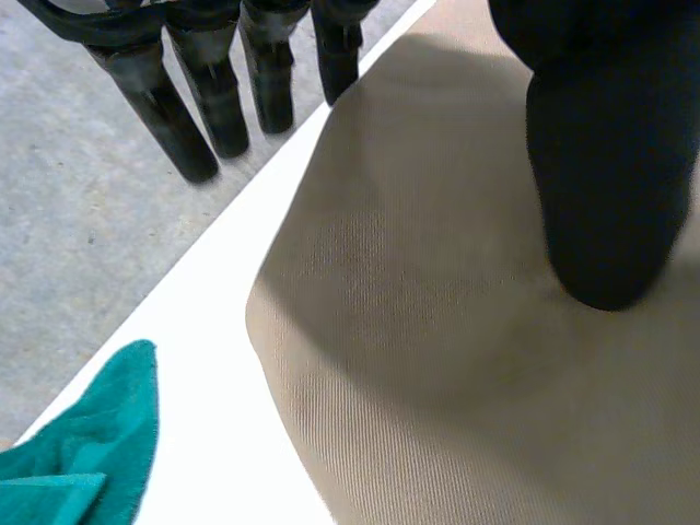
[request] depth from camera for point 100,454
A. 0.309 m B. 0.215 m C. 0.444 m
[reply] A.
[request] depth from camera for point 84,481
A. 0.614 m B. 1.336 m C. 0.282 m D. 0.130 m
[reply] C.
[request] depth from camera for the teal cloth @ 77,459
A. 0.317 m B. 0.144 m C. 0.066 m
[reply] A.
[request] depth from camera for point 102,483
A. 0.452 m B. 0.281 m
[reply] B.
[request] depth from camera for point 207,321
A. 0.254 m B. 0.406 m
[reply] B.
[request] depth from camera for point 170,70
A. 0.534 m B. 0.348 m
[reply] A.
